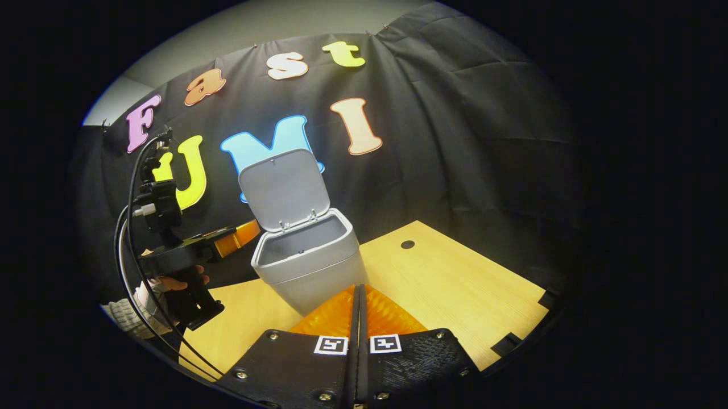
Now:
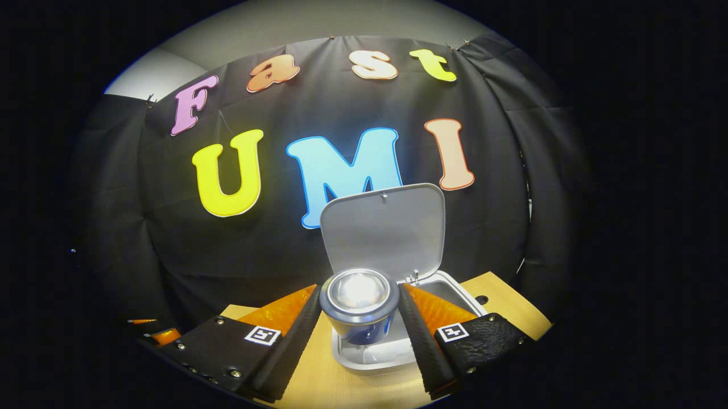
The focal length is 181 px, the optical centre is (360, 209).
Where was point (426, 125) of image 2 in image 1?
[332, 106]
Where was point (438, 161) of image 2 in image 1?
[345, 133]
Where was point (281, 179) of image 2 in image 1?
[220, 170]
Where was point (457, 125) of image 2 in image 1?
[361, 101]
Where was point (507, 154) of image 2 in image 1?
[414, 118]
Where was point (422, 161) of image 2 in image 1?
[332, 136]
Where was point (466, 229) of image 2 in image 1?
[380, 185]
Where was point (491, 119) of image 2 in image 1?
[396, 91]
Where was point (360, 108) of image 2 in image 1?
[275, 104]
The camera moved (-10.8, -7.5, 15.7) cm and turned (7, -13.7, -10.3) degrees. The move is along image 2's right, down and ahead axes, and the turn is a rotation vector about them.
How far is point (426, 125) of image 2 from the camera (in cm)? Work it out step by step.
Match in image 1: (332, 106)
Lens distortion: too large to triangulate
Estimated depth ~ 50.9 cm
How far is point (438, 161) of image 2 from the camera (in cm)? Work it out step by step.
Match in image 1: (345, 133)
Lens distortion: too large to triangulate
Estimated depth ~ 52.9 cm
